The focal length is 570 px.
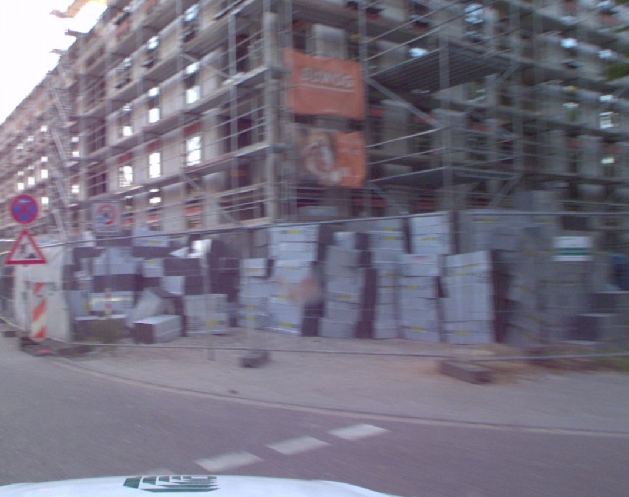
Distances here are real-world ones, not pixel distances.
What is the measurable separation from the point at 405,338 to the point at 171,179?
378 inches

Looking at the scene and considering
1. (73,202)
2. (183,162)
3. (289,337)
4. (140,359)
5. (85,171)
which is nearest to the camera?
(140,359)

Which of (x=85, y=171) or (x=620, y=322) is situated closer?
(x=620, y=322)

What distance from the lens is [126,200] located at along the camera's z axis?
76.3 ft

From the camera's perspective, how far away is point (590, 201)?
94.2ft

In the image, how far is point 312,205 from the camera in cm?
1619

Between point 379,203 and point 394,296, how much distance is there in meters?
5.94

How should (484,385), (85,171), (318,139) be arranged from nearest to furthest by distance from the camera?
(484,385), (318,139), (85,171)

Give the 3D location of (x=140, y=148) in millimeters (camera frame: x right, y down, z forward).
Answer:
(-7226, -4072, 22474)

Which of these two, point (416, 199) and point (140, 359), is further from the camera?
point (416, 199)

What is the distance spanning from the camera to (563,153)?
90.0ft

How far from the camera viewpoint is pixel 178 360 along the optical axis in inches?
365

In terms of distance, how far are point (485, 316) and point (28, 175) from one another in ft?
113

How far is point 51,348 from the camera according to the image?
35.5 feet

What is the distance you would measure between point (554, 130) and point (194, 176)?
48.8 feet

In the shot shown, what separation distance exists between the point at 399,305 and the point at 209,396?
27.2ft

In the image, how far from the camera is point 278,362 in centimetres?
917

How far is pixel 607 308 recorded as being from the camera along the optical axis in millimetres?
15233

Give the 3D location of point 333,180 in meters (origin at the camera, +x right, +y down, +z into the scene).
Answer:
(0.32, -1.87, 16.70)

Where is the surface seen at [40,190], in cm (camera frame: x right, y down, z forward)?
(-1661, -355, 3157)

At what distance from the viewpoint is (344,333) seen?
526 inches

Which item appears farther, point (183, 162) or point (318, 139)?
point (183, 162)

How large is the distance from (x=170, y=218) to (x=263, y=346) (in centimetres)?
1212
